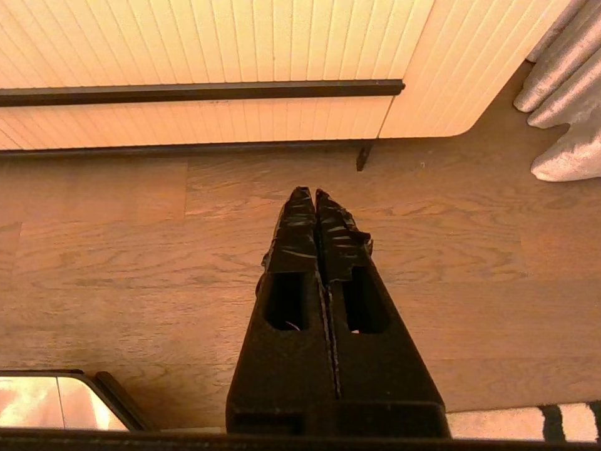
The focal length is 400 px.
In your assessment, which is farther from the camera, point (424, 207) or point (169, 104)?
point (424, 207)

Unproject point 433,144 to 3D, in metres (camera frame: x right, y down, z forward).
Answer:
(0.267, -0.163, 0.827)

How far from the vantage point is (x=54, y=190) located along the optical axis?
764 mm

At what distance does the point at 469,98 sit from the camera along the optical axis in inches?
23.29

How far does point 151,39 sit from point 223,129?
0.658 ft

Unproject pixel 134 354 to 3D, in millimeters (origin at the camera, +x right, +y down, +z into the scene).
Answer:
(-280, 219, 662)

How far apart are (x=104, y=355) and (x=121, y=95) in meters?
0.427

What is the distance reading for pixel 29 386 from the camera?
1.390 ft

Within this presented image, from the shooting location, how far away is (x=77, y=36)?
438 millimetres

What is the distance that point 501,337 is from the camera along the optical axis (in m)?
0.696

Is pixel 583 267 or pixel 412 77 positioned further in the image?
pixel 583 267

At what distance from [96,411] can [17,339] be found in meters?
0.361

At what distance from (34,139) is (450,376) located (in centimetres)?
78.4

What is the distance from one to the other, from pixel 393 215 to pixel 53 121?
0.593 m

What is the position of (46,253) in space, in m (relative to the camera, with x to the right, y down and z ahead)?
(-0.473, 0.052, 0.718)

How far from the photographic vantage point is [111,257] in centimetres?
72.1

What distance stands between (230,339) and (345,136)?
393 mm

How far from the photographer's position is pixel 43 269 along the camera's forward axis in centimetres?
70.6

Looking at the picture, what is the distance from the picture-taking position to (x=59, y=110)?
559 mm

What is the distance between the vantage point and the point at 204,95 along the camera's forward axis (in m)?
0.531
